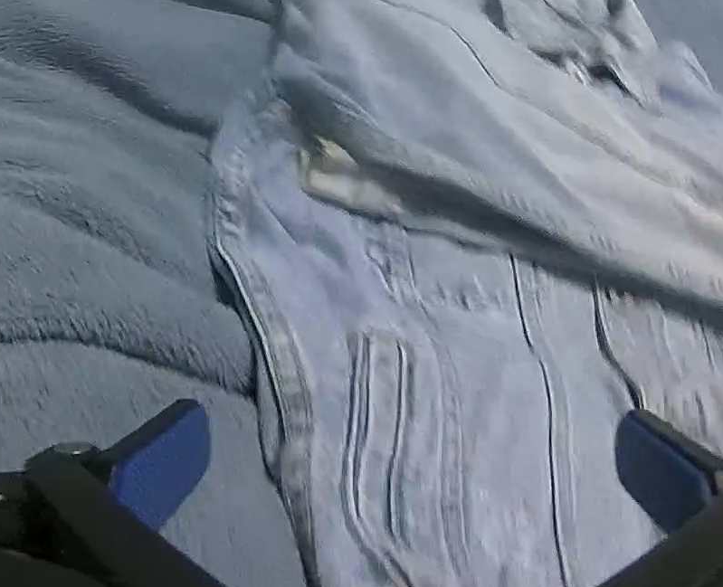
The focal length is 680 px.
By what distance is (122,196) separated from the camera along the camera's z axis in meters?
0.24

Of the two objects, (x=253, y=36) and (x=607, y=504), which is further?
(x=253, y=36)

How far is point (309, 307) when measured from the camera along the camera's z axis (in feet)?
0.95

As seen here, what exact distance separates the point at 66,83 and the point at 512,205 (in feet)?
0.83

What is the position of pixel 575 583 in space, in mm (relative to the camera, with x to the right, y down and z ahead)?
(91, 128, 267)

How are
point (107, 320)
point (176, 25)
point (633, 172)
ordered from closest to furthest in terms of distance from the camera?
1. point (107, 320)
2. point (176, 25)
3. point (633, 172)

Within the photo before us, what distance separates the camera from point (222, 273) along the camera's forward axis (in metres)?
0.28

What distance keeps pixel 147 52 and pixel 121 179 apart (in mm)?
104

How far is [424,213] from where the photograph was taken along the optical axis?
36.4 cm

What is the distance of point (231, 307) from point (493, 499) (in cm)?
13.9

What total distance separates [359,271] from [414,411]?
76 millimetres

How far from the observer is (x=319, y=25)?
14.20 inches

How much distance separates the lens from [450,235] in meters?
0.36

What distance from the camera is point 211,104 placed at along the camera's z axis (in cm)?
34.0

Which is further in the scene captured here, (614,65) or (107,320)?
(614,65)

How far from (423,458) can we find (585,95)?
33.4 cm

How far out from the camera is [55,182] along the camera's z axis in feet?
0.71

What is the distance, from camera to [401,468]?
26.6cm

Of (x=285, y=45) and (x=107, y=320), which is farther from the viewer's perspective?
(x=285, y=45)

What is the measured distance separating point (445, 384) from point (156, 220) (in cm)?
14.6

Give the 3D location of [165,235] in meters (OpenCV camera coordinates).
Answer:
(-0.080, -0.023, 0.267)

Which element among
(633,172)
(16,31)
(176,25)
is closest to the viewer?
(16,31)

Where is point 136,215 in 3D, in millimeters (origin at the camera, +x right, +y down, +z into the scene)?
(-87, -29, 250)
